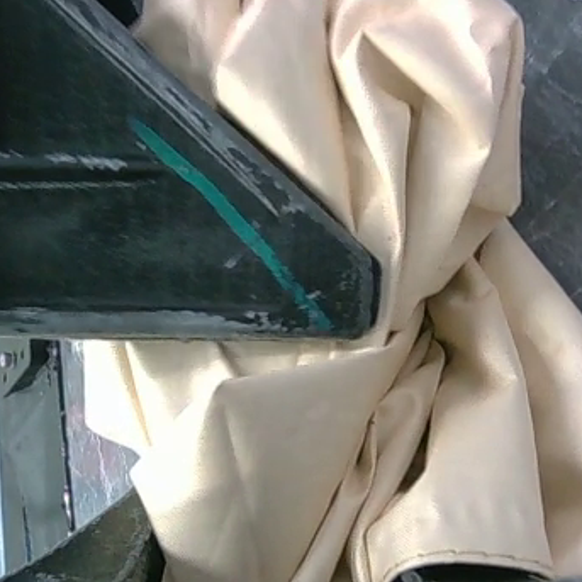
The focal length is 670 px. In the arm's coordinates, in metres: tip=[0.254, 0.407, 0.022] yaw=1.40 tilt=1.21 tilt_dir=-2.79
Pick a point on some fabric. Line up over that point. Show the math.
Fabric: at (472, 435)
Where the gripper would land: (333, 449)
Error right in the image ≈ 0.064 m
Error up in the image ≈ 0.006 m
Image right, in the arm's axes = (cos(yaw), sin(yaw)) = (cos(1.40), sin(1.40)) = (0.170, 0.985)
Image up, in the arm's axes = (-sin(yaw), cos(yaw)) = (-0.985, 0.170)
Move = error right * image right + error up * image up = 0.064 * (0.170, 0.985) + 0.006 * (-0.985, 0.170) = (0.005, 0.064) m
Goal = tip + move = (0.254, 0.407) + (0.005, 0.064) = (0.259, 0.471) m
Length of the move = sqrt(0.005^2 + 0.064^2) = 0.064 m
Lined up already (within 0.02 m)? 0.064 >= 0.02, so no
